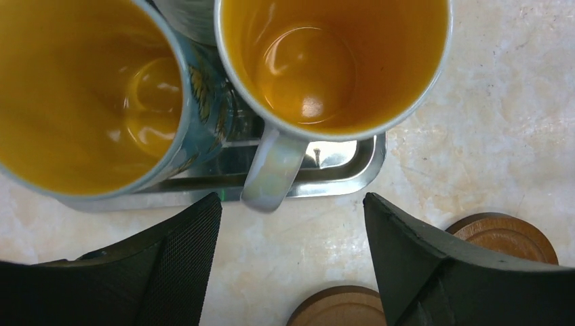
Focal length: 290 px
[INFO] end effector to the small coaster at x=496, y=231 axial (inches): 1.1
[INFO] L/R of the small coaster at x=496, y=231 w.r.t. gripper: right
